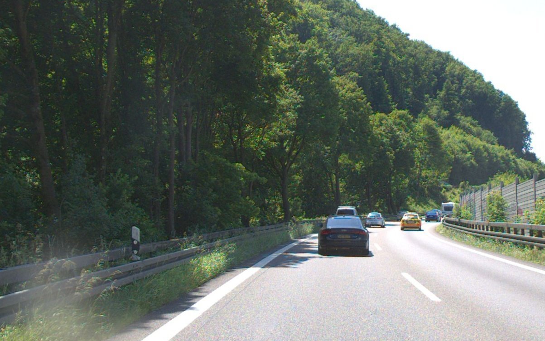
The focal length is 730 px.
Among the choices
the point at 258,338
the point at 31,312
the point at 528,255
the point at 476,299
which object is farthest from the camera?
the point at 528,255

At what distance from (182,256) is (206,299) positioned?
3606 millimetres

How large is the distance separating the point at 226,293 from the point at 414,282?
15.2 ft

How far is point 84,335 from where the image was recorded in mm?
8310

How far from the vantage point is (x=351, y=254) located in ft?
85.9

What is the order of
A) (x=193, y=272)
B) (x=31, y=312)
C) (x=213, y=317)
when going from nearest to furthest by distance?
(x=31, y=312), (x=213, y=317), (x=193, y=272)

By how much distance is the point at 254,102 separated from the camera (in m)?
44.0

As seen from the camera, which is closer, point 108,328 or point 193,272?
point 108,328

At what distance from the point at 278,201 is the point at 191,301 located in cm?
5647

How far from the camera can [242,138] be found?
1952 inches

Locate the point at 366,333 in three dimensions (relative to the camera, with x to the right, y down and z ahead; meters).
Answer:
(1.17, 1.95, 9.03)

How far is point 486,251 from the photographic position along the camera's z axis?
94.0 ft

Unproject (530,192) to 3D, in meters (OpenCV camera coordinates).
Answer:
(12.37, 0.97, 34.20)

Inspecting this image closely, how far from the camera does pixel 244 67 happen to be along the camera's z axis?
3778 cm

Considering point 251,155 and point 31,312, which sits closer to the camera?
point 31,312

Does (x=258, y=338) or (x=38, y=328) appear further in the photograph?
(x=258, y=338)

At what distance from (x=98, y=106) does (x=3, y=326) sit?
25810 mm

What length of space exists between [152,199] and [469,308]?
1671 cm

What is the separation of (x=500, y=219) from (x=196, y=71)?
52.3ft

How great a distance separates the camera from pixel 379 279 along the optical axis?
54.0 ft

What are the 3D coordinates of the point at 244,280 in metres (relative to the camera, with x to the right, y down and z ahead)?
(-0.62, 2.32, 16.26)

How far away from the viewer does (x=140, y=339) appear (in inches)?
341

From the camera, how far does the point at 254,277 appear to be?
1704cm
